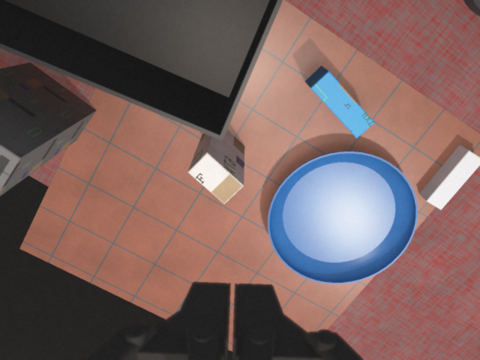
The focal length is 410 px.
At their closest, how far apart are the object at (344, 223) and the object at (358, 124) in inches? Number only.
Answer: 0.8
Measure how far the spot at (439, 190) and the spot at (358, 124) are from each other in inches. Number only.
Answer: 5.2
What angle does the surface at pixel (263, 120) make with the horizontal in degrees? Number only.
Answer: 0
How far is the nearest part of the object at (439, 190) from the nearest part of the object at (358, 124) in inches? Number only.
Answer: 4.4
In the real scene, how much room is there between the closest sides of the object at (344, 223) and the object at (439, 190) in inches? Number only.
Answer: 0.4
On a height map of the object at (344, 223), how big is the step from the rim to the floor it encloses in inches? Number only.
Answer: 0.7
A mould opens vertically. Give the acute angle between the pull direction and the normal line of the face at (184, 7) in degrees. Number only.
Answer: 0
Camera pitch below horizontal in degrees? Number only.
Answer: 68
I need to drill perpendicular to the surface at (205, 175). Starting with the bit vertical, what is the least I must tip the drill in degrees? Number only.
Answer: 0
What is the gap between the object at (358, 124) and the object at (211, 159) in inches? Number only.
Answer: 3.7
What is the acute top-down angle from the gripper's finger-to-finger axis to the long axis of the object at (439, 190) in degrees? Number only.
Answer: 62
